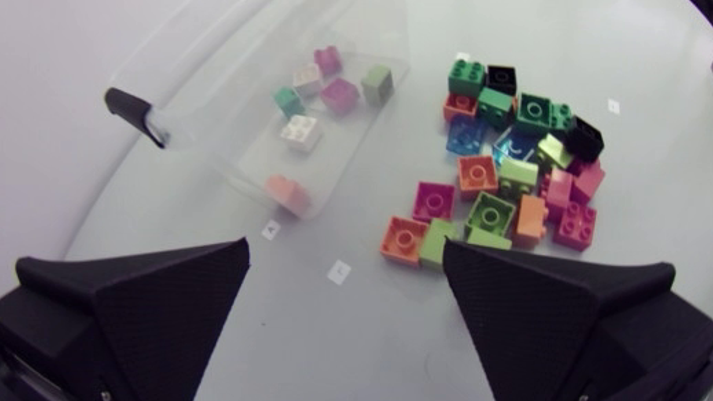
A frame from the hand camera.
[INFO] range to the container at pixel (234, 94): 0.136m
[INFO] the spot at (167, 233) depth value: 0.337m
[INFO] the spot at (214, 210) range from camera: 0.332m
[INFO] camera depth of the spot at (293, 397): 0.221m
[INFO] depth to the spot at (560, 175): 0.211m
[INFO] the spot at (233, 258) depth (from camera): 0.091m
